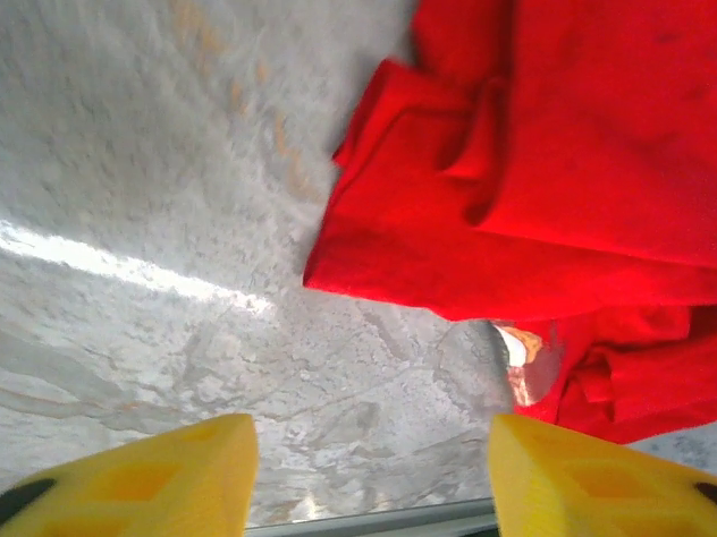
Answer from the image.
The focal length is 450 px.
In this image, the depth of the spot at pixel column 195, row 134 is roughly 0.118 m.
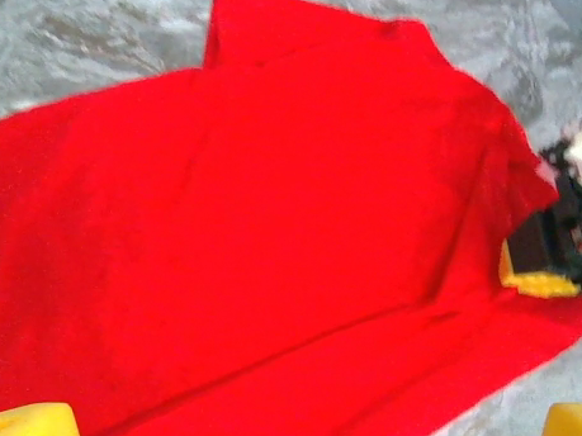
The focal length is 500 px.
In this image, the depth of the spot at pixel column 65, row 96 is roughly 0.410 m.
